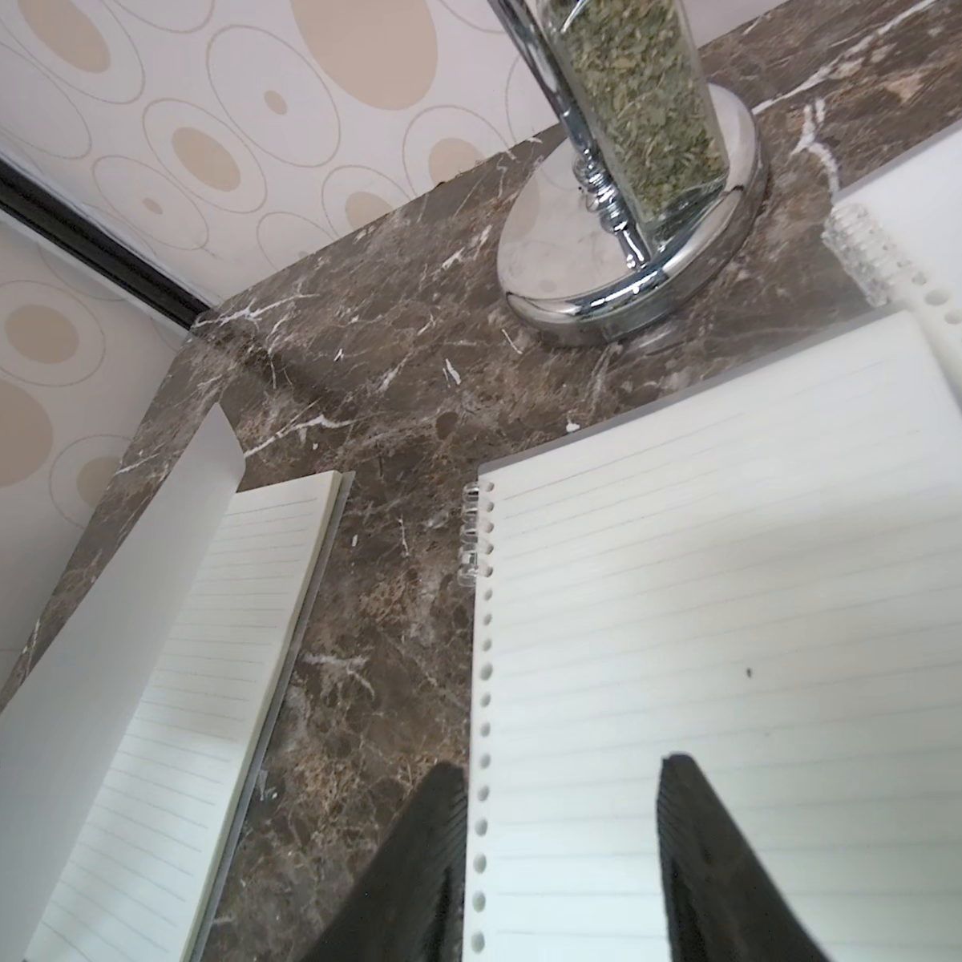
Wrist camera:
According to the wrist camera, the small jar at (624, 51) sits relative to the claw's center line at 12.7 cm up.
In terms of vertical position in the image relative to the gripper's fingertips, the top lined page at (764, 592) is further up.
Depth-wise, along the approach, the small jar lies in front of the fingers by 16.1 cm.
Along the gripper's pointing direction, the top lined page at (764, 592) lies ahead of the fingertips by 7.2 cm.
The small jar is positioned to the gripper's right.
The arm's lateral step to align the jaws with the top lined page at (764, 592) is 6.2 cm right.
